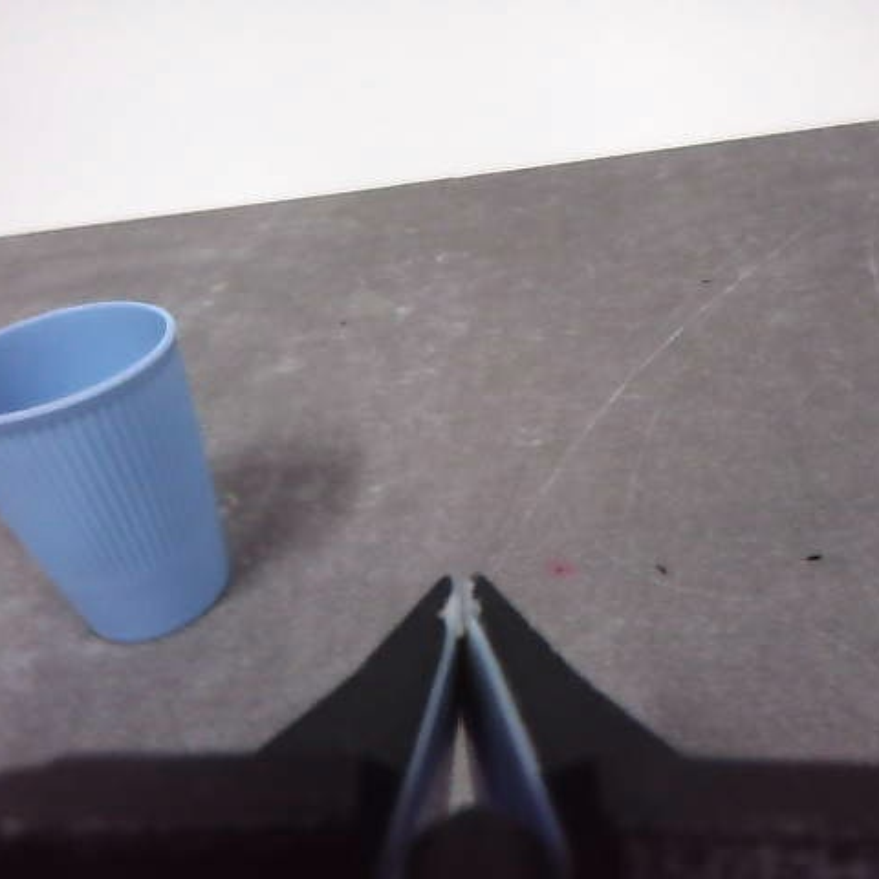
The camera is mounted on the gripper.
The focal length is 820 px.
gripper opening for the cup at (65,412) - 7.2 centimetres
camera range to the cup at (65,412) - 24.6 centimetres
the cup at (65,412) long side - 12.4 centimetres
